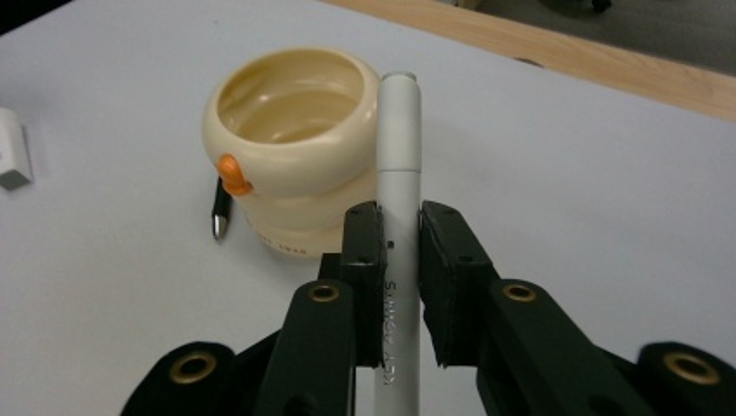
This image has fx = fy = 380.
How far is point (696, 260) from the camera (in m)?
0.229
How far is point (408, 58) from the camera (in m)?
0.370
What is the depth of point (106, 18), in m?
0.465
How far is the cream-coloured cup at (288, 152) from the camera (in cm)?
22.8
